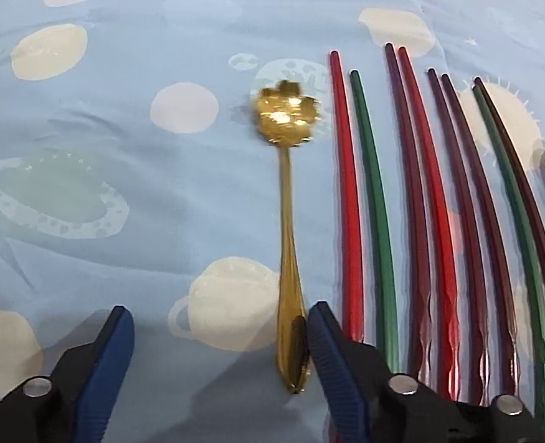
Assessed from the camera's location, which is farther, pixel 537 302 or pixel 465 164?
pixel 465 164

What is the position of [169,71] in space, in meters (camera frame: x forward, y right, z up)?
(0.169, -0.048, 0.072)

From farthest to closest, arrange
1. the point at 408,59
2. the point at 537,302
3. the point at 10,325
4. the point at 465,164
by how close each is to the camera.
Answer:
the point at 408,59
the point at 465,164
the point at 537,302
the point at 10,325

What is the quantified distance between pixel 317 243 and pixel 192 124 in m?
0.072

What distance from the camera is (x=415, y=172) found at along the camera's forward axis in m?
0.161

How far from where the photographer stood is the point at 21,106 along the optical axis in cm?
15.0

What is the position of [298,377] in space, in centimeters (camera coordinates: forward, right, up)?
(12.1, 1.0, -5.2)

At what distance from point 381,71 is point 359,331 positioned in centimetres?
13.5

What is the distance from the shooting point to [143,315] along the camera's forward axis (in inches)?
4.79

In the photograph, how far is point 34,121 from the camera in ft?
0.483

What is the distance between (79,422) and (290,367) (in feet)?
0.244

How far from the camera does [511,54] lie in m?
0.223

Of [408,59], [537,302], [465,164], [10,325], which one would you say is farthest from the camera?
[408,59]

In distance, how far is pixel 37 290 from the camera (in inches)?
4.64

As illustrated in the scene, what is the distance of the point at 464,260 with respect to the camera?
150 millimetres

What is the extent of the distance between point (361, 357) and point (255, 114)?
11.3 cm

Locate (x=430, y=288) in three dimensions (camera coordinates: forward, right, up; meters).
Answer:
(0.139, 0.062, -0.026)

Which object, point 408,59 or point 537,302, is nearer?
point 537,302

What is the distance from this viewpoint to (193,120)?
0.519 ft

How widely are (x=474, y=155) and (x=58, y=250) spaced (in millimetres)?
192

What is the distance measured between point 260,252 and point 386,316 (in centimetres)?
5.2

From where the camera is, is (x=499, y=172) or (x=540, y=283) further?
(x=499, y=172)

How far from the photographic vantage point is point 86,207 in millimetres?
134
